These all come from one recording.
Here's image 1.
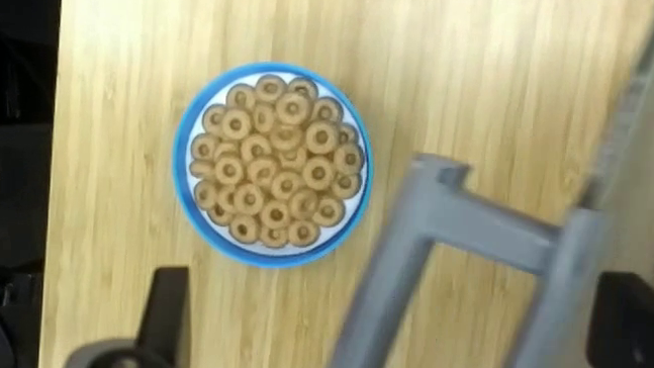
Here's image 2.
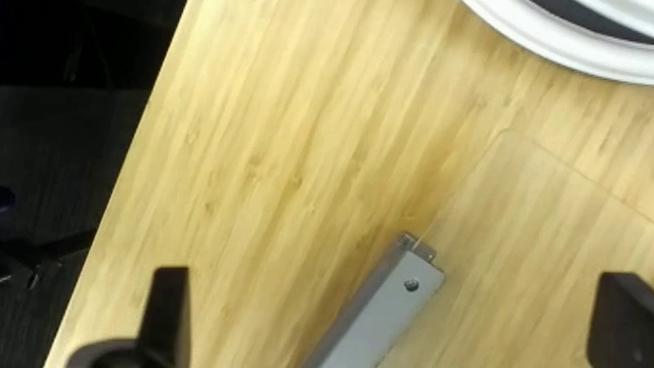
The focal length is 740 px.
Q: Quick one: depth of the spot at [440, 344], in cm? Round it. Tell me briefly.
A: 42 centimetres from the camera.
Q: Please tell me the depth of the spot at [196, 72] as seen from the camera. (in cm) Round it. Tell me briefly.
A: Approximately 43 centimetres.
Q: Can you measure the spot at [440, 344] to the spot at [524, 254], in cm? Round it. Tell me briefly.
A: That's roughly 7 centimetres.
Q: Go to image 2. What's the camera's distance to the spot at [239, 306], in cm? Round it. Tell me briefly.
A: Estimated at 44 centimetres.
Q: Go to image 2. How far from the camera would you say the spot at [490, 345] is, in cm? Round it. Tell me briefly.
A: Roughly 42 centimetres from the viewpoint.
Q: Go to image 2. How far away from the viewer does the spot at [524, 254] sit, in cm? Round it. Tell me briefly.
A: Maybe 41 centimetres.
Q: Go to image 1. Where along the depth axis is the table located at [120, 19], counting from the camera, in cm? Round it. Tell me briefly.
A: The depth is 40 centimetres.
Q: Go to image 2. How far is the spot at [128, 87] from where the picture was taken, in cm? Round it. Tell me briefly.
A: I'd estimate 82 centimetres.
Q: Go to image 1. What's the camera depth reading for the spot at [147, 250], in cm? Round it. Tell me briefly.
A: Depth: 42 centimetres.
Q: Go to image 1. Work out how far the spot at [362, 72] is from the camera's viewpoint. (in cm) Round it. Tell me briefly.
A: Depth: 39 centimetres.
